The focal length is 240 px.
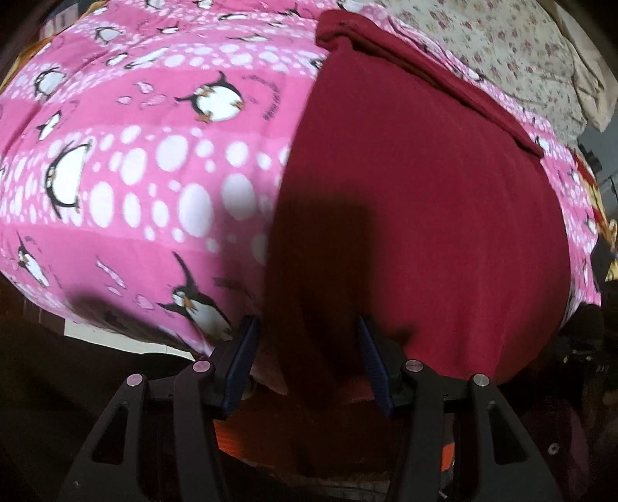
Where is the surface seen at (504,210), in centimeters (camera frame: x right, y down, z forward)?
(15.7, -3.9, 14.0)

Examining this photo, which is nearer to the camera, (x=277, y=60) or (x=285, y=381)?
(x=285, y=381)

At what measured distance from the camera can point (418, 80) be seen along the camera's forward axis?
182mm

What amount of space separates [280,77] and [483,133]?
21.4 cm

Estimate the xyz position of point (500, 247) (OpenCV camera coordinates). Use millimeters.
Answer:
(141, -9, 134)

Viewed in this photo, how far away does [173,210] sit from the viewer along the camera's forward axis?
0.326 ft

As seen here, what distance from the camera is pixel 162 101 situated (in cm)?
11.0

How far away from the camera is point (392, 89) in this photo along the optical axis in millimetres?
154

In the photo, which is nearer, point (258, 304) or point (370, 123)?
point (258, 304)

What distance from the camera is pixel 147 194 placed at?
96 mm

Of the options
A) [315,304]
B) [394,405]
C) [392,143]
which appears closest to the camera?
[394,405]

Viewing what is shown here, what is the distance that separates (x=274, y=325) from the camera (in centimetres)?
10.7

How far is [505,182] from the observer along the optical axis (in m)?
0.152

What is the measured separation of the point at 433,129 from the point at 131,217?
8.24 inches

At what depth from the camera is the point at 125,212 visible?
93 mm

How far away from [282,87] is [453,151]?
0.135 m

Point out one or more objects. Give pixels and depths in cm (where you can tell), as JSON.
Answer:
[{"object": "cream floral sheet", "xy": [502, 58]}, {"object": "dark red garment", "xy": [417, 216], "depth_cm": 12.5}, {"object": "pink penguin-print blanket", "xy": [147, 162], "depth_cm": 9.7}]

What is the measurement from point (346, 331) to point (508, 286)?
137mm
